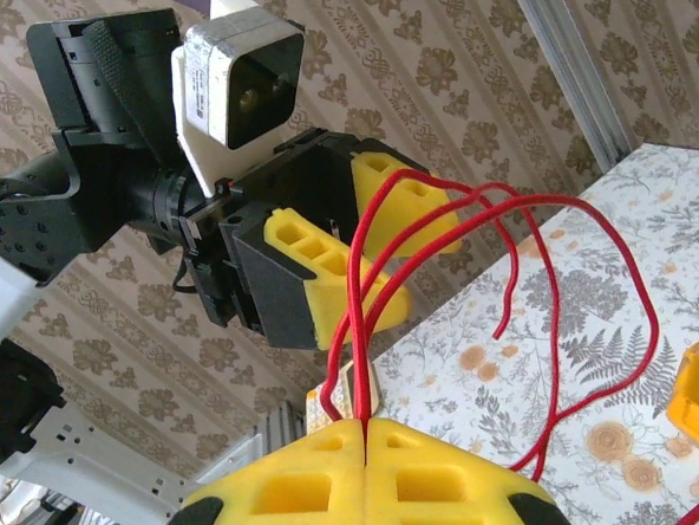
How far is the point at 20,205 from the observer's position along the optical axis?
0.25 m

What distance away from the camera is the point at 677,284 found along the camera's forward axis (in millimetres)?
502

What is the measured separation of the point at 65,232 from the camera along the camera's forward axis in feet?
0.85

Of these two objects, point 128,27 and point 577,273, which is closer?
point 128,27

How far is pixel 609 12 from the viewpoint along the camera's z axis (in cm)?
60.8

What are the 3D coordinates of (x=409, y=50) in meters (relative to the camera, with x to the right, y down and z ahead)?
(0.089, -0.314, 0.683)

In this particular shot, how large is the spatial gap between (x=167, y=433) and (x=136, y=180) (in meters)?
0.69

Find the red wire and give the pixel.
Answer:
(359, 338)

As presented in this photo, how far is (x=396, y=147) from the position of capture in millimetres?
729

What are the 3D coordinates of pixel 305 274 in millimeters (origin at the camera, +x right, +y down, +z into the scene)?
(-16, 4, 166)

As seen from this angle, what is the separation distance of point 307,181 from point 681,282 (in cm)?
47.6

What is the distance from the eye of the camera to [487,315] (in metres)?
0.67

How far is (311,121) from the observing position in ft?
2.27

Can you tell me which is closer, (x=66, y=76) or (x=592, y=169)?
(x=66, y=76)

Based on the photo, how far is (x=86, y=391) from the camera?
77.1 centimetres

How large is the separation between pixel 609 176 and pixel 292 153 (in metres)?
0.67

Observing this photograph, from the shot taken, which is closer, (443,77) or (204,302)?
(204,302)

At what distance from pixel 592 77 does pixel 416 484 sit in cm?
81.0
